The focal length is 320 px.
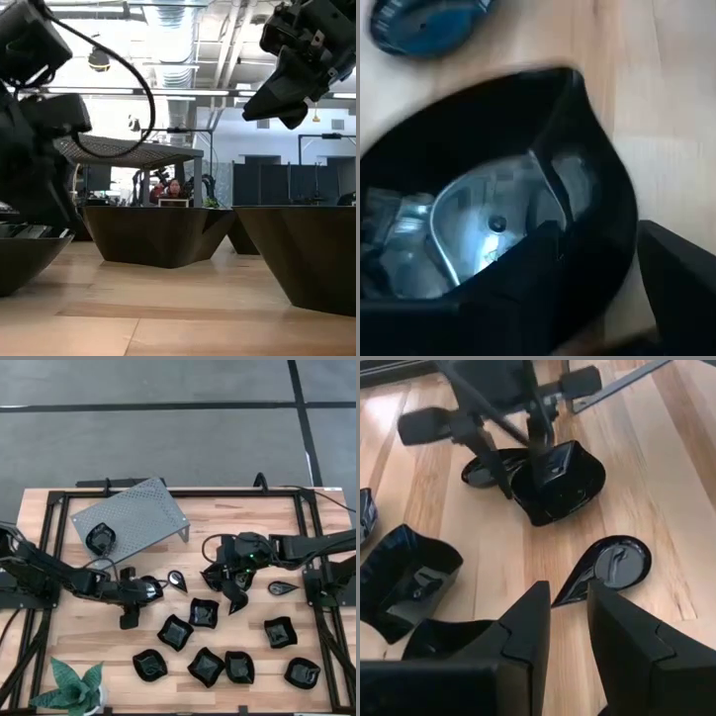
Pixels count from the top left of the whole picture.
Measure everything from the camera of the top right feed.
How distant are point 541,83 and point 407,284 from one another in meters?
0.082

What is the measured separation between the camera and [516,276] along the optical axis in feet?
0.222

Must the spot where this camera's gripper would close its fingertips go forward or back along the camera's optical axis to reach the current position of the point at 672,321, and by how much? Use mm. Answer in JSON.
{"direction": "back", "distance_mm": 32}

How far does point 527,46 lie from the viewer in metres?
0.143

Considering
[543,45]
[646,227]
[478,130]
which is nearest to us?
[646,227]

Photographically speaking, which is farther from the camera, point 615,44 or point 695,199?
point 615,44

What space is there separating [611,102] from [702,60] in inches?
1.72

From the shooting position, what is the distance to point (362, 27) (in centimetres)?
15.8

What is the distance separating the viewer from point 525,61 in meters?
0.140

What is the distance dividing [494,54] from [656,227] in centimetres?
10.0

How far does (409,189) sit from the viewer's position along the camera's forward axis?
0.118 metres

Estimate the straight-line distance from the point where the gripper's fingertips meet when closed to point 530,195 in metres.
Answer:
0.029

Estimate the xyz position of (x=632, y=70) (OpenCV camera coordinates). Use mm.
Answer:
(40, -45, 132)

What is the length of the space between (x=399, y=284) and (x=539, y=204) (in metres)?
0.053

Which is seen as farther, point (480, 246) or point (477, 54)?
point (477, 54)

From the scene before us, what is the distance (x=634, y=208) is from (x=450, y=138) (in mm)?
70

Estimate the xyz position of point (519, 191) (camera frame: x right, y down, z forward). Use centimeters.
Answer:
(-0.6, 0.5, 11.6)

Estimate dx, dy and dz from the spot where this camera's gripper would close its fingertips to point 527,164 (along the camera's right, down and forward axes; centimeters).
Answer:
(-2.5, -2.5, 1.1)

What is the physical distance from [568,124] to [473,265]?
5.9 centimetres

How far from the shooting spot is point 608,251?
0.106 metres

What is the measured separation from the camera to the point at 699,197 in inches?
4.43

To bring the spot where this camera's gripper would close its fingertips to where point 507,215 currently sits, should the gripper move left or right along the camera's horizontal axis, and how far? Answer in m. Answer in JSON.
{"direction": "left", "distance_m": 0.032}

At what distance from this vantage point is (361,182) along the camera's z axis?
114 millimetres

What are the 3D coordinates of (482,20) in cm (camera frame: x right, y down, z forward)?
(-2.3, -6.6, 13.7)

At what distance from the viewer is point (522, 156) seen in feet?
0.391

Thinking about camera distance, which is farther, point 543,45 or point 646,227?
point 543,45

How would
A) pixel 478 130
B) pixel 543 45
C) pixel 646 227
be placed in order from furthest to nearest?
pixel 543 45 → pixel 478 130 → pixel 646 227
